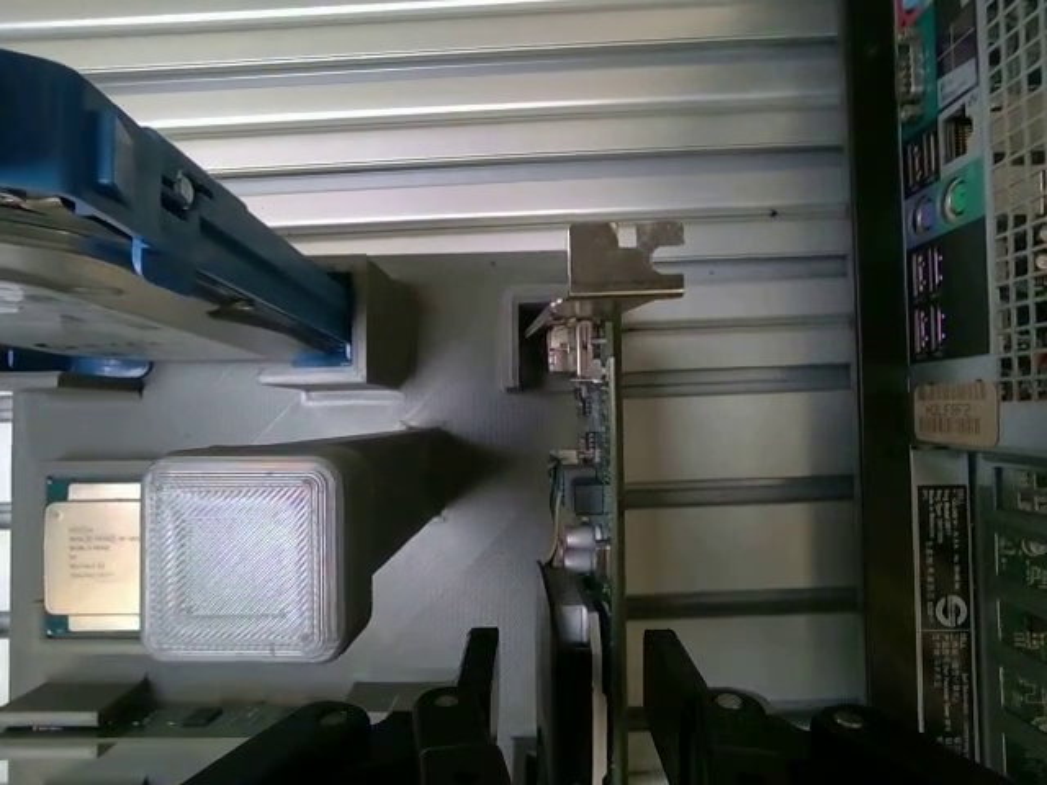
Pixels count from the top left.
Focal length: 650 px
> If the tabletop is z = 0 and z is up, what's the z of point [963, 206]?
0.052 m.
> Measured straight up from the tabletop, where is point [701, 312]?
0.000 m.
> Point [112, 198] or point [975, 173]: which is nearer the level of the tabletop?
Point [975, 173].
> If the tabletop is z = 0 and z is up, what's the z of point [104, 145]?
0.150 m.
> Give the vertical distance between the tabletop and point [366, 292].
0.042 m.
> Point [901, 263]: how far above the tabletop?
0.024 m.
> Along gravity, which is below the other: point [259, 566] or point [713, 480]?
Point [713, 480].
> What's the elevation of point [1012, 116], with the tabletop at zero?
0.072 m.
